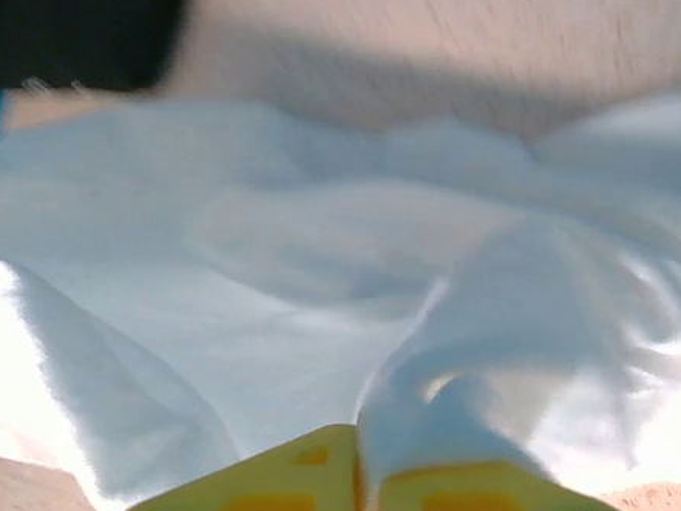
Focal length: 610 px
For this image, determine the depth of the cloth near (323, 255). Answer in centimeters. 32.7 centimeters
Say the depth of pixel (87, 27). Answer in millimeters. 469 millimeters
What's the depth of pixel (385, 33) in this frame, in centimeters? 35.7 centimeters
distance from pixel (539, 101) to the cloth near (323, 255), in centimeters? 13.7 centimeters
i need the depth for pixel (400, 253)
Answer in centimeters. 31.4 centimeters
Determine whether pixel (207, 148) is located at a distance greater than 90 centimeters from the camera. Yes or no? no
